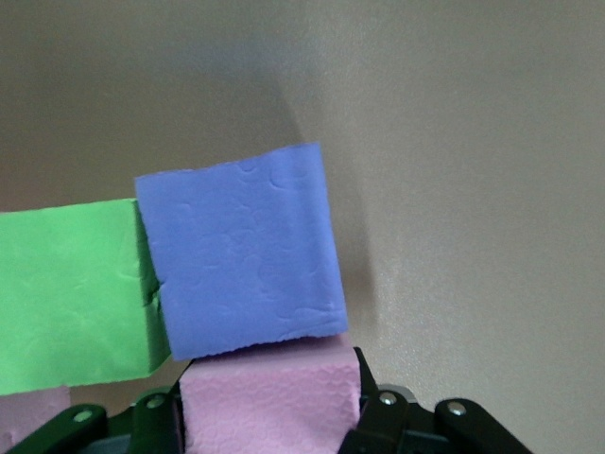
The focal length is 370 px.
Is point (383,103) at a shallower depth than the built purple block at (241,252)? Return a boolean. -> False
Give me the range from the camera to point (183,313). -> 11.5 cm.
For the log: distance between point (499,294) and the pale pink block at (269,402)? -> 12.5 cm.
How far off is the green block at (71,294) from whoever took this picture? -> 10.9 cm.
